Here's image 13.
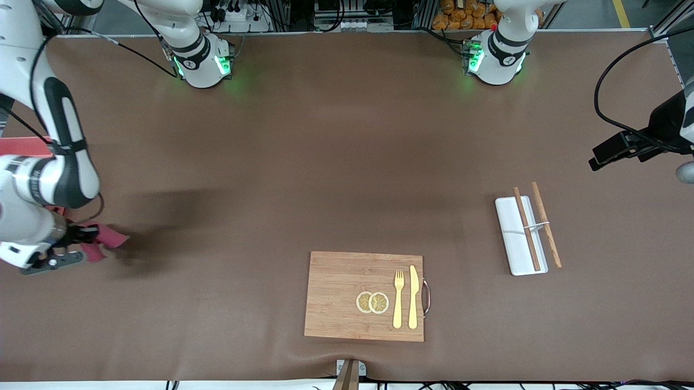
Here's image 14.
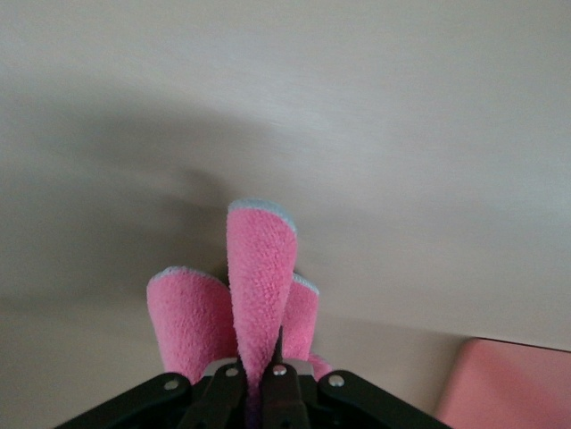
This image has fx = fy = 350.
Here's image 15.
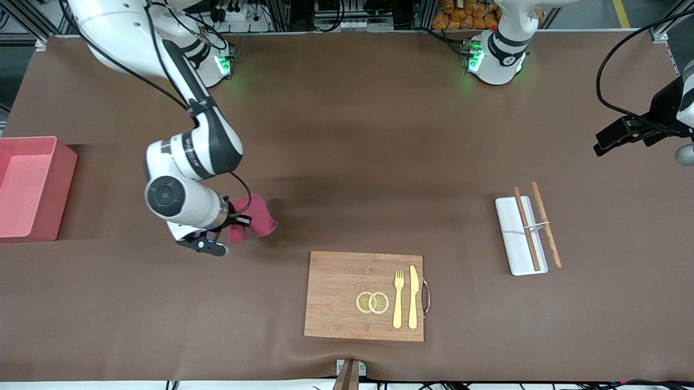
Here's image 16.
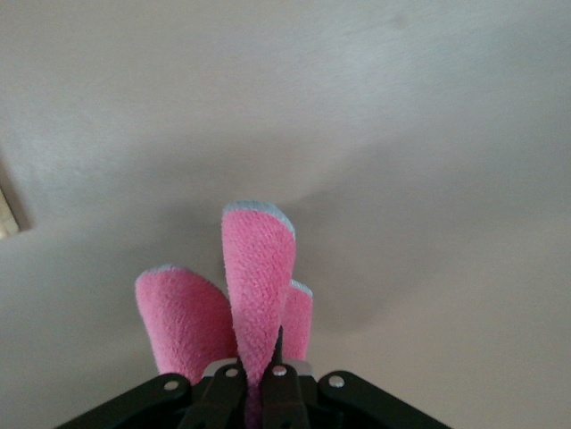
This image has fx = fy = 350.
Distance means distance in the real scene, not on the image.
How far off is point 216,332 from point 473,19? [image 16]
27.1 centimeters
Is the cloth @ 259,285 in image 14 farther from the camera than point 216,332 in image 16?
no
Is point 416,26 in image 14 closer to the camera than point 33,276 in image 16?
yes
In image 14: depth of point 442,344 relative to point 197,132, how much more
7.0 centimeters
